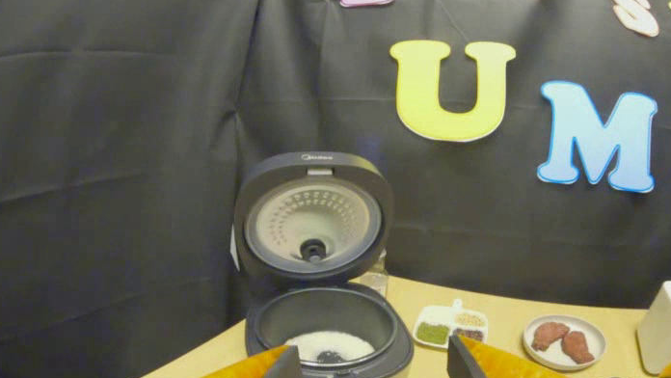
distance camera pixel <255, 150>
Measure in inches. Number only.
43.6
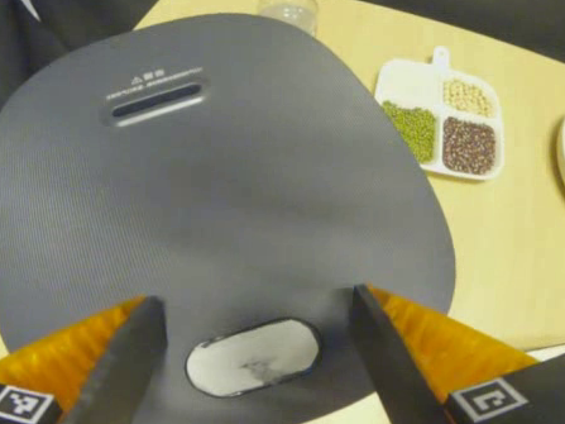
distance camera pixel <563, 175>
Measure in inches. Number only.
17.1
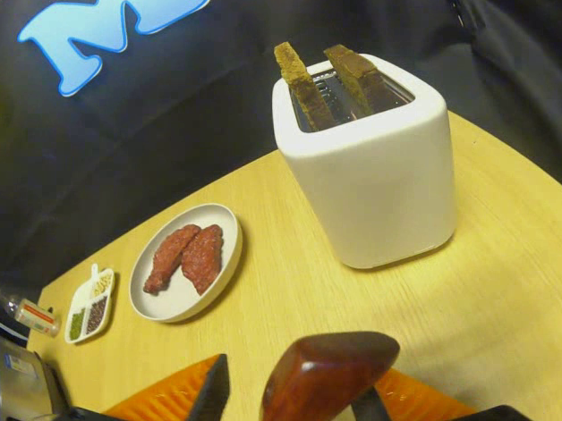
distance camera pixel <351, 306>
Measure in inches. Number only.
9.0
